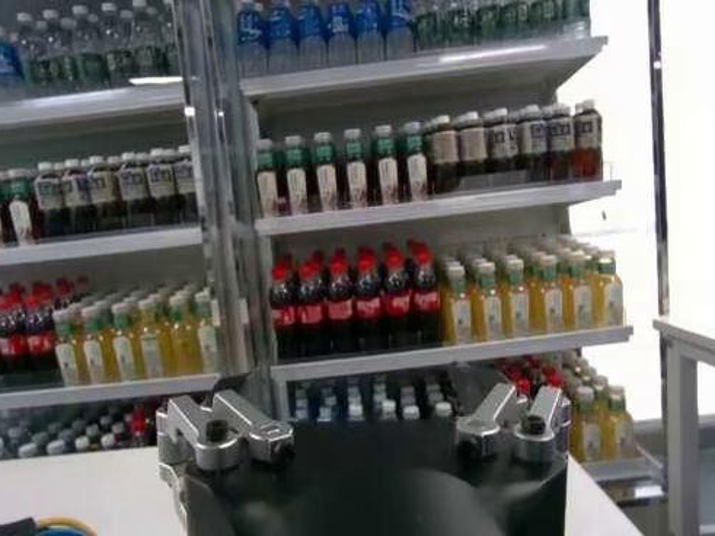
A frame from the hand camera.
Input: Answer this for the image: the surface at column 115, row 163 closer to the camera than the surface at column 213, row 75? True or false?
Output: false
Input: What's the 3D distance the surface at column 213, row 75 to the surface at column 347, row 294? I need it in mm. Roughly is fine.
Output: 572 mm
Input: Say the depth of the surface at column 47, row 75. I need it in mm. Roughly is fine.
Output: 1182 mm
